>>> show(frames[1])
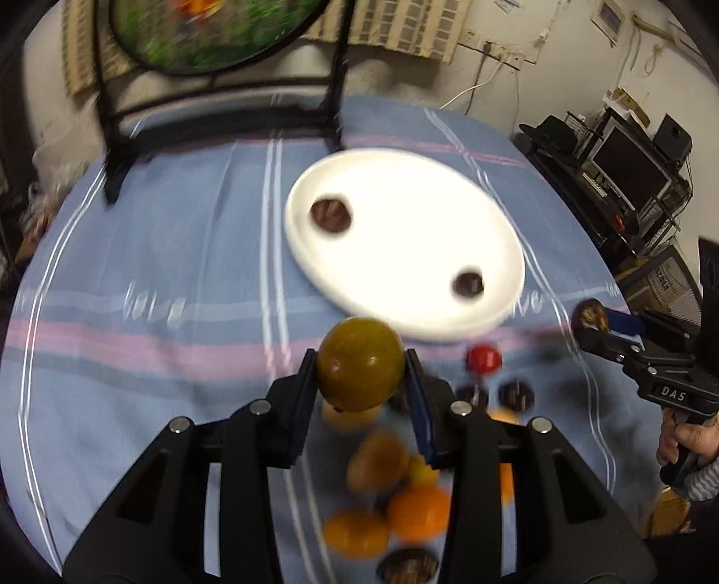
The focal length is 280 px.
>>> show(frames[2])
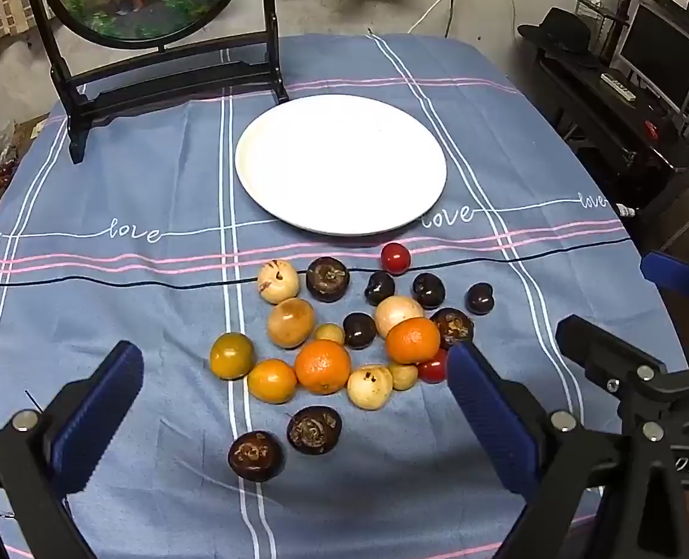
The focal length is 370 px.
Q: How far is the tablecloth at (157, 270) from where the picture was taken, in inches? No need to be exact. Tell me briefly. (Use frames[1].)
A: I'd say 8 inches.
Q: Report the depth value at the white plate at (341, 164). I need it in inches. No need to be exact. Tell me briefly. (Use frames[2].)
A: 18 inches, roughly.
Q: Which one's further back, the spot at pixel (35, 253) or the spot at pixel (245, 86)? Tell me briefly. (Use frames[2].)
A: The spot at pixel (245, 86) sits farther back.
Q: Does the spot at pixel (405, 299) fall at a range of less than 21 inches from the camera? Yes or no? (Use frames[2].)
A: yes
